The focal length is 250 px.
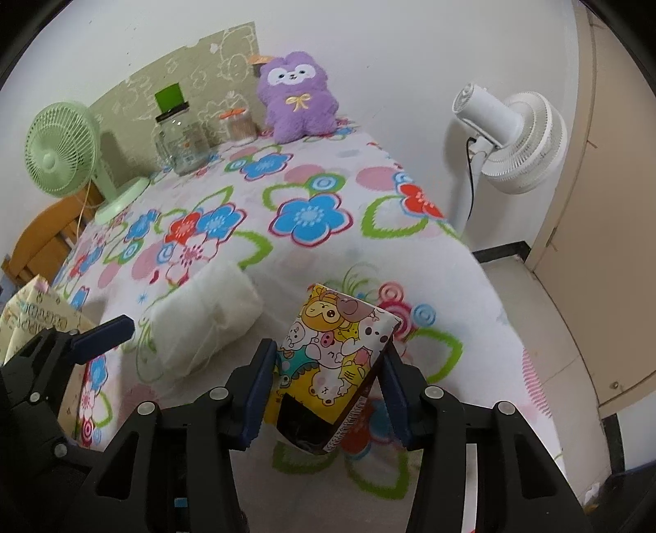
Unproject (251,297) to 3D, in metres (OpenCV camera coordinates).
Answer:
(-0.048, 0.011, 0.157)

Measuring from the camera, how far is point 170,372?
0.137m

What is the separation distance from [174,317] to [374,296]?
143 millimetres

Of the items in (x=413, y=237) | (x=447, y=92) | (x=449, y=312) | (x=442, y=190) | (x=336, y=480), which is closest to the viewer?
(x=336, y=480)

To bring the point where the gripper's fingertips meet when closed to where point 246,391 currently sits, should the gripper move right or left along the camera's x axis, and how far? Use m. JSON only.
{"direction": "left", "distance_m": 0.028}

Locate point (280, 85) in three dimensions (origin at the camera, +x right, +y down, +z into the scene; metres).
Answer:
(-0.082, -0.354, 0.350)

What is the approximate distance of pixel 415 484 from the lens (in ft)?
0.303

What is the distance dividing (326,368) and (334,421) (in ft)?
0.077

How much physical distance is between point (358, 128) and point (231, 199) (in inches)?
10.87

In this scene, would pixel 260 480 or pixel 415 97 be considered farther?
pixel 415 97

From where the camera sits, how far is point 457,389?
12.1 centimetres

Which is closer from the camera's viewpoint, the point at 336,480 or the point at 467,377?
the point at 336,480

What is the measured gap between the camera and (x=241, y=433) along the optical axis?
0.064m

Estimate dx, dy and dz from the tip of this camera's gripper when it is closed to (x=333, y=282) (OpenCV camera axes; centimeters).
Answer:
(0.4, -3.6, 5.5)

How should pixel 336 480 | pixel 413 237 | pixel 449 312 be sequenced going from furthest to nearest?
pixel 413 237 > pixel 449 312 > pixel 336 480

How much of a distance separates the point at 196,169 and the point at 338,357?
0.471 metres

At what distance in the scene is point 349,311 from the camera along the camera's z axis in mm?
115

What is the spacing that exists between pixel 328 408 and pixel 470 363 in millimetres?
92

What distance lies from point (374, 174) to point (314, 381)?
0.254 m

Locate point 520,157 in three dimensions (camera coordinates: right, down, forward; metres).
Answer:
(0.403, -0.256, 0.359)

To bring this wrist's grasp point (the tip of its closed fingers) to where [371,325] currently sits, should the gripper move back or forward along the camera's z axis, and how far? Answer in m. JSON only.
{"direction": "back", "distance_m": 0.021}

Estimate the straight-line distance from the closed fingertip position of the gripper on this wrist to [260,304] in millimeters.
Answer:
60

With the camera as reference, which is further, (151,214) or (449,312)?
(151,214)

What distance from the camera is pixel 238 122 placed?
408 mm

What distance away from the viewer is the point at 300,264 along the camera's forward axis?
201 mm

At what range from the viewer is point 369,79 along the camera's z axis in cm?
43.7

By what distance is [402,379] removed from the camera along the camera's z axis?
8.5 cm
